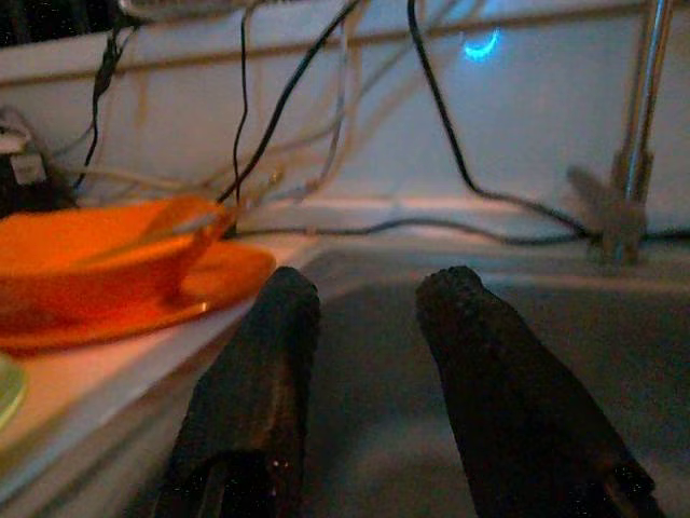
Operator: In terms of depth, which comes first from the camera: the point at (496,208) or the point at (240,386)?
Robot: point at (240,386)
Operator: In terms of depth, which comes first from the camera: the point at (145,44) or the point at (619,26)?
Robot: point at (619,26)
Operator: In terms of depth, which comes first from the camera: the point at (214,311) or the point at (332,73)?
Robot: point at (214,311)
Operator: Quick one: depth of the point at (41,433)? In mm, please. Just the number.
Robot: 197
